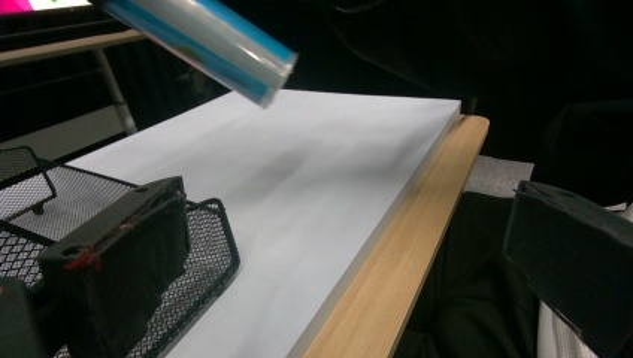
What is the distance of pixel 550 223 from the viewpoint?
74 millimetres

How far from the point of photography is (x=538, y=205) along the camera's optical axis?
3.03 inches

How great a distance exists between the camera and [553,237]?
0.242 ft

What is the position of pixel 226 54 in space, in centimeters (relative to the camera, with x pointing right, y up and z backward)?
(-7.4, 10.2, -26.3)

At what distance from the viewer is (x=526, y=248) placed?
0.08 meters

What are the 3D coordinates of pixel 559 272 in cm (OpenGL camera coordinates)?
(5.5, -2.1, -7.3)

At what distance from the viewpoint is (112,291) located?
0.198 feet

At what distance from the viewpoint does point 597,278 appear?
65 mm

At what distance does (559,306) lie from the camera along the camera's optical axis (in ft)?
0.24

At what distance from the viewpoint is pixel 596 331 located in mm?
66

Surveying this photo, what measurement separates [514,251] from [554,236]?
1.3 cm

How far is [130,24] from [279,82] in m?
0.12

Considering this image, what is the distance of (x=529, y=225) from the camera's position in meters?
0.08

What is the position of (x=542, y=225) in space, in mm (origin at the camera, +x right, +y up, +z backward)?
(54, -11, -76)
